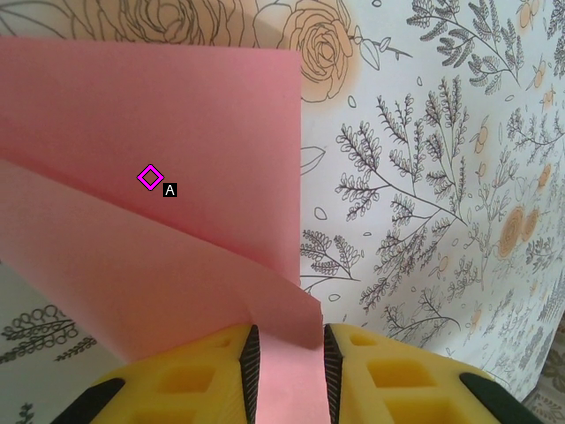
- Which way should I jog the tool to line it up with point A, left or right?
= left
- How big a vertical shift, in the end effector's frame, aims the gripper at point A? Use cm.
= up by 4.7
